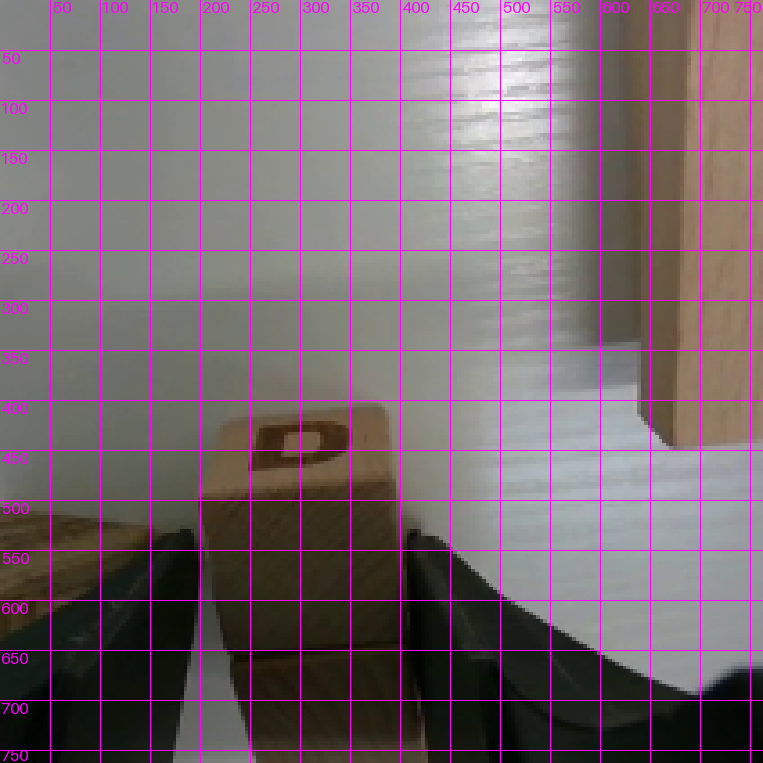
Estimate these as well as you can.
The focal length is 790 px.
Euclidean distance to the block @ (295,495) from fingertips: 3.6cm
